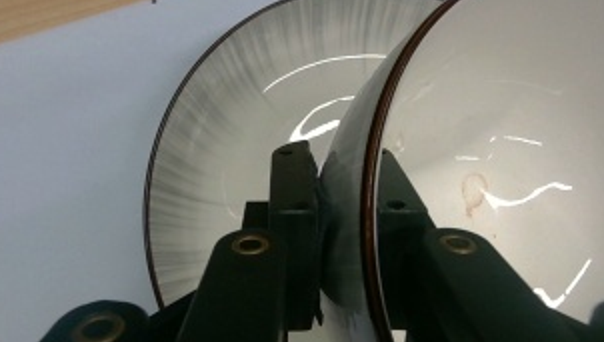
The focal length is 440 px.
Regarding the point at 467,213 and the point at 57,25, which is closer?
the point at 467,213

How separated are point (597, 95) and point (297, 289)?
8.9cm

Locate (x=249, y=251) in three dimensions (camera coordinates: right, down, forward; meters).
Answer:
(-0.009, 0.014, 0.072)

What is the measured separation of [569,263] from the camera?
119 millimetres

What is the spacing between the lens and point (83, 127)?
0.570ft

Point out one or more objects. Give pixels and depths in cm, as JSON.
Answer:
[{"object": "bowl", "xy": [525, 159], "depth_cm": 12.2}, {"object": "plate", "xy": [237, 129], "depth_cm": 17.2}]

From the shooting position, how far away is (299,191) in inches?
3.47

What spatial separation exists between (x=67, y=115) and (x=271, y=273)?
14.4cm

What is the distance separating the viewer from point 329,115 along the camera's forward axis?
0.622 feet

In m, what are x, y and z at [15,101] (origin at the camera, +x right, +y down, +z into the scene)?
(-0.113, -0.027, 0.171)

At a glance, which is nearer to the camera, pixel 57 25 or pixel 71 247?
pixel 71 247

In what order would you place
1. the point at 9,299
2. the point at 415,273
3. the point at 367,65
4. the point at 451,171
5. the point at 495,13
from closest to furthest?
the point at 415,273, the point at 495,13, the point at 451,171, the point at 9,299, the point at 367,65

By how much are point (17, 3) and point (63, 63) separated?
52 mm

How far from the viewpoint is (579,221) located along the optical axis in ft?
0.388

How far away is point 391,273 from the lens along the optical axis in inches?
2.98

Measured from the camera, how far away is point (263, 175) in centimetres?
17.5

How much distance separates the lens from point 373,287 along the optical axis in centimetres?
7.0

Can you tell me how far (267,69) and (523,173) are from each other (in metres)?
0.102
